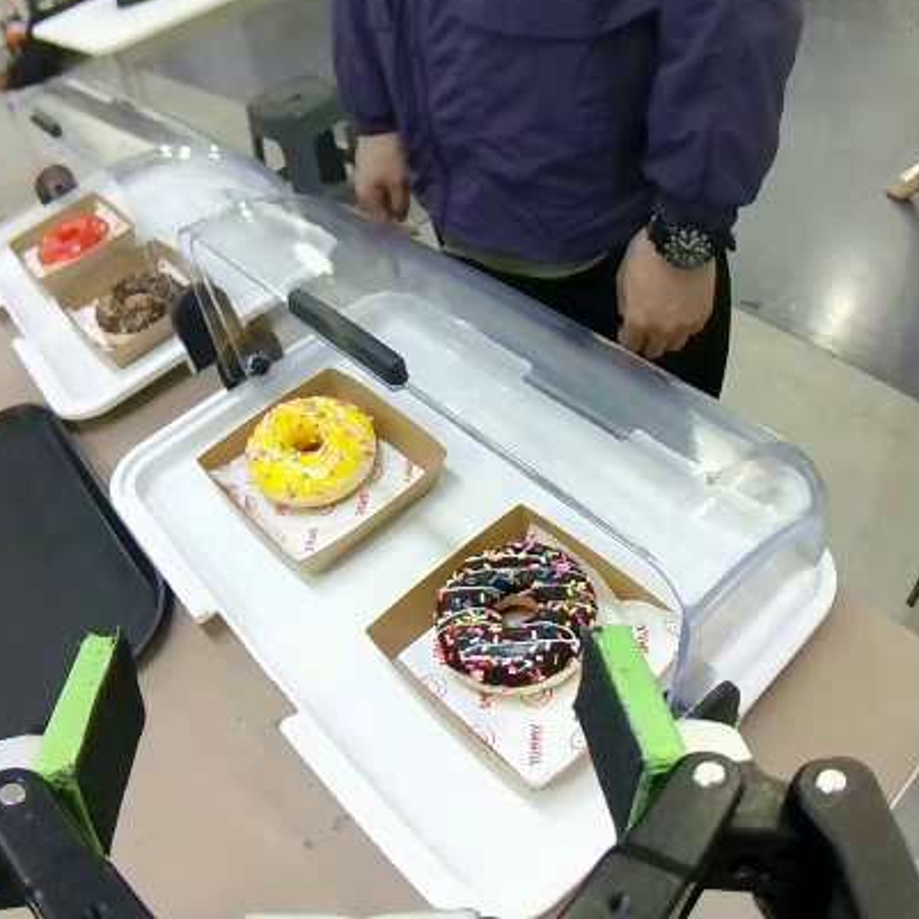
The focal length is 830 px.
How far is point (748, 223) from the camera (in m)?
2.18
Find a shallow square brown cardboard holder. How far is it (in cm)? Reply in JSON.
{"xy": [393, 425], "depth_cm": 60.9}
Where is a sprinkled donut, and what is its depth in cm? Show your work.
Position in the image: (489, 649)
Endpoints: (436, 635), (594, 596)
Size in pixels = √((594 − 436)² + (635 − 596)²) = 163 px
Physical size ≈ 9.3 cm
Depth = focal length × physical size ÷ size in pixels = 830 × 9.3 ÷ 163 = 47.4 cm
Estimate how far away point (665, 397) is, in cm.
39.8
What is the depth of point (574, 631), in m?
0.44
